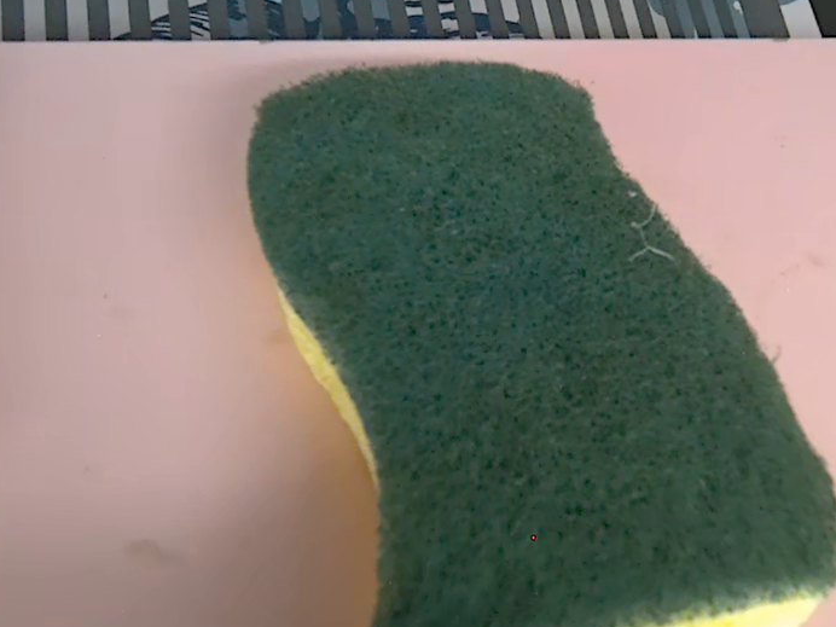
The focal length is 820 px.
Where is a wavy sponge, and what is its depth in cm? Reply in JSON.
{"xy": [607, 497], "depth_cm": 10.6}
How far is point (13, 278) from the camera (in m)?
0.142
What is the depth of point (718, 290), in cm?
13.7
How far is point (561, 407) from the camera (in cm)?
11.3
